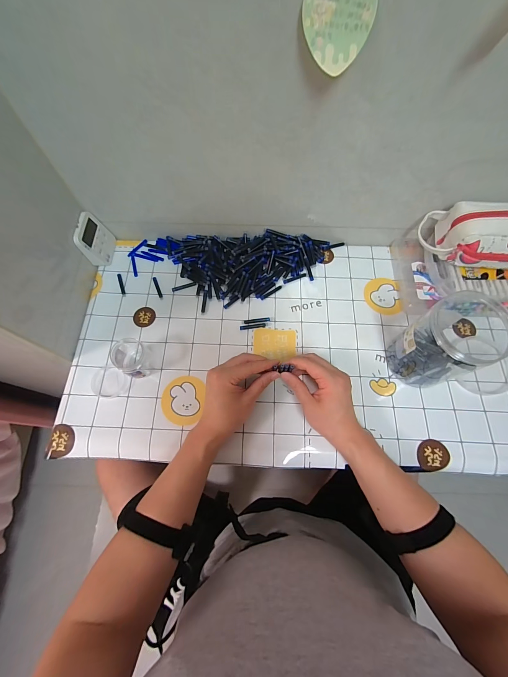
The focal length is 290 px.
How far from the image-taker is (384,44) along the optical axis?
301mm

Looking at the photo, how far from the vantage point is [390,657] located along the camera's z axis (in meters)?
0.228

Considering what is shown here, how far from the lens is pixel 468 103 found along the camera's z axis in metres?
0.352

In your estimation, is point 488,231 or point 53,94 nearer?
point 53,94

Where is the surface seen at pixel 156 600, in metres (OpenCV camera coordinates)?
(-0.111, 0.300, 0.326)

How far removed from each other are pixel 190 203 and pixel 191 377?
0.319 meters

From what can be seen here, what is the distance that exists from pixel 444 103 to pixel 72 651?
0.694 meters

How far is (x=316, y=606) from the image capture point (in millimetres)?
287

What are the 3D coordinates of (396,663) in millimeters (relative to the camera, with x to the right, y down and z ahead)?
(111, 254, 223)

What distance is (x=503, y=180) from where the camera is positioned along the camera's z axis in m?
0.448

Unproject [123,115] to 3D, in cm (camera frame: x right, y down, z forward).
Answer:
(-17.9, -30.8, 39.3)

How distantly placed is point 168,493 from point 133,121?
1.643 feet

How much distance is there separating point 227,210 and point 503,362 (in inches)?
22.25

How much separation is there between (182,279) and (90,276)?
179 mm

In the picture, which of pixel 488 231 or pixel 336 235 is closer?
pixel 488 231

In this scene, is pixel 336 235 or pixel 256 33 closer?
pixel 256 33

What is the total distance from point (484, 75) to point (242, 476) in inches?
46.49

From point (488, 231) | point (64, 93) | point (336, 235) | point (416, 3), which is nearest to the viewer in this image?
point (416, 3)

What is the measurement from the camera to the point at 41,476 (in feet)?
3.595

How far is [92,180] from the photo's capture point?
1.594ft

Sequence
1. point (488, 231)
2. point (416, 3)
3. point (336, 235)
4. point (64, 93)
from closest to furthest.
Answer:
point (416, 3) → point (64, 93) → point (488, 231) → point (336, 235)

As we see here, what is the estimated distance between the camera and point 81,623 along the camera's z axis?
0.267 m

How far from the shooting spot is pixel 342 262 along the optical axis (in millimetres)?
576
